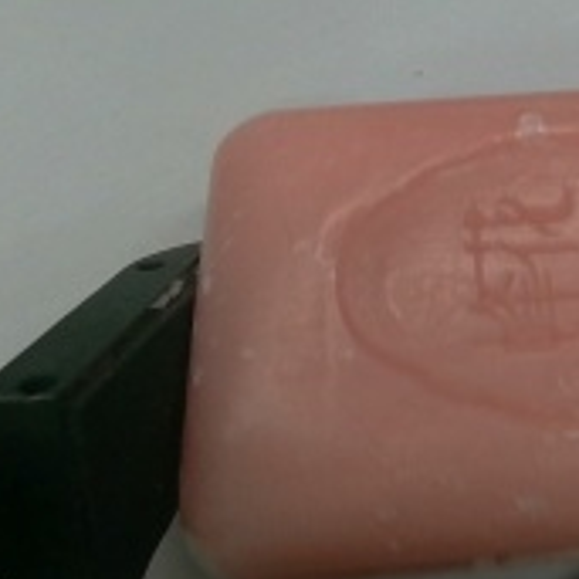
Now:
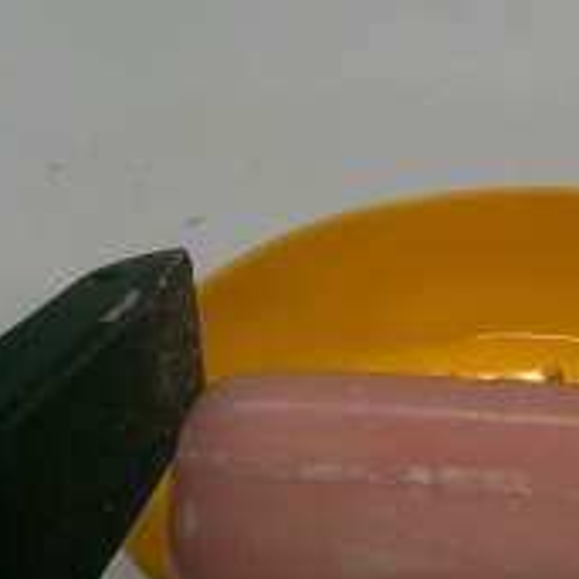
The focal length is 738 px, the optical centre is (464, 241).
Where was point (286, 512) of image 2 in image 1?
moved
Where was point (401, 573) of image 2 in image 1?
moved
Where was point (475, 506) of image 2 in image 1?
moved
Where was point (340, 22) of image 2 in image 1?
out of view
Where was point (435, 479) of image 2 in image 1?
moved
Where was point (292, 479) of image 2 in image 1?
moved
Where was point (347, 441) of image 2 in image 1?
moved
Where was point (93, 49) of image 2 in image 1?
out of view
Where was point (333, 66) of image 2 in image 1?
out of view
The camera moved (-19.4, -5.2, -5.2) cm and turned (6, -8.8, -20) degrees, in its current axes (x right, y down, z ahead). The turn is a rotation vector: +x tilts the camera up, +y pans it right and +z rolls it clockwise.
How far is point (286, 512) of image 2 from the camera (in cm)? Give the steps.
Match in image 1: it moved, so can't triangulate
Depth by eye ≈ 7.2 cm
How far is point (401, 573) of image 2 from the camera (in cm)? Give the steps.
Match in image 1: it moved, so can't triangulate
Depth by eye ≈ 7.1 cm
